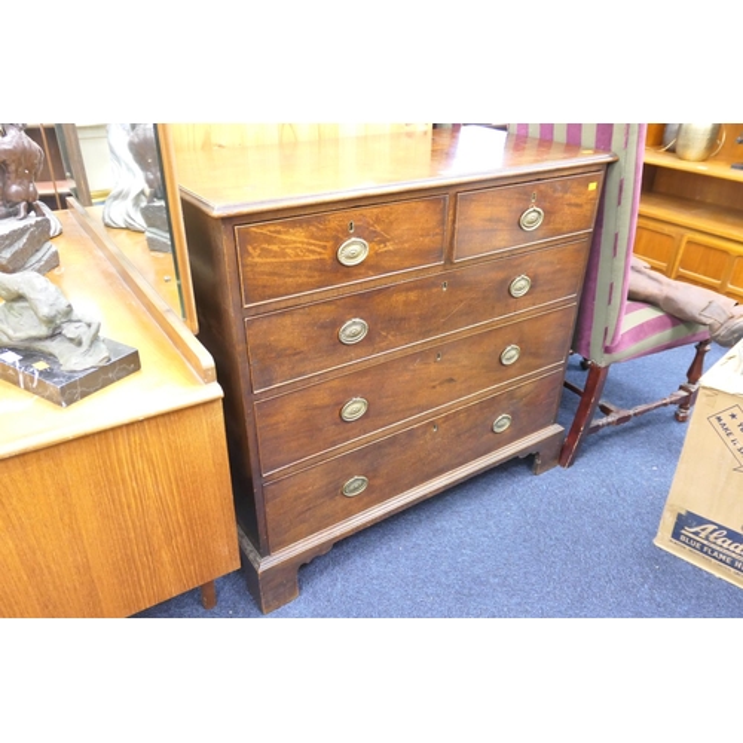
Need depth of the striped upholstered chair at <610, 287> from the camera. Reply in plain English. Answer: The distance from the camera to the striped upholstered chair at <610, 287> is 2.603 m.
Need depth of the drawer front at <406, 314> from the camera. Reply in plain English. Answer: The distance from the camera to the drawer front at <406, 314> is 2.259 m.
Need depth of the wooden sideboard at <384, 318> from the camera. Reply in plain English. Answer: The distance from the camera to the wooden sideboard at <384, 318> is 2.225 m.
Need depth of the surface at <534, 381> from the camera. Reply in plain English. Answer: The distance from the camera to the surface at <534, 381> is 2.701 m.
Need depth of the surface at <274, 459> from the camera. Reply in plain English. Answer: The distance from the camera to the surface at <274, 459> is 2.216 m.
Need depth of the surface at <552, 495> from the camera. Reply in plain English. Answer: The distance from the camera to the surface at <552, 495> is 2.836 m.
